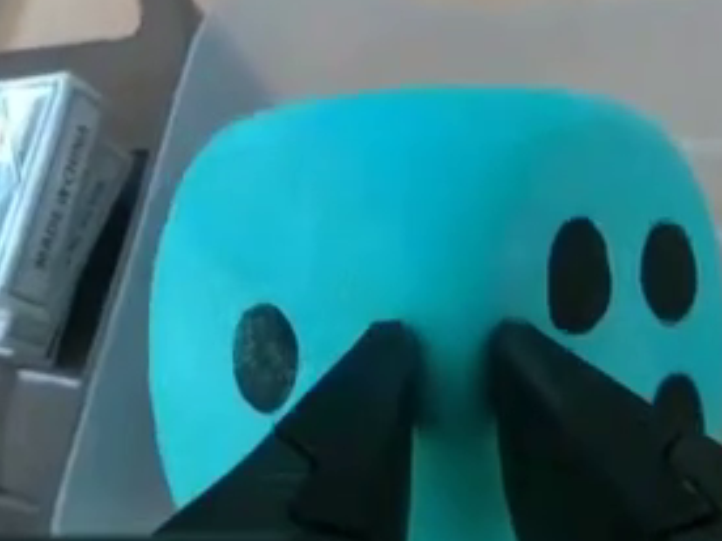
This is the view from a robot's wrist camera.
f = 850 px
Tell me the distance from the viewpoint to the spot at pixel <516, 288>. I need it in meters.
Close to 0.105 m.
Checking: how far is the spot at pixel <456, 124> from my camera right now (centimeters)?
11.0 cm, roughly.
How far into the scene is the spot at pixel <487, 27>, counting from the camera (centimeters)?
Somewhere near 25.3 cm.
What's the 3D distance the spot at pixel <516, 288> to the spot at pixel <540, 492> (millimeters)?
Close to 28 mm.
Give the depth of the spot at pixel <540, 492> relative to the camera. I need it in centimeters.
8.6 cm or so.
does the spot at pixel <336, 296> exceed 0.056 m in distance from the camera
Yes
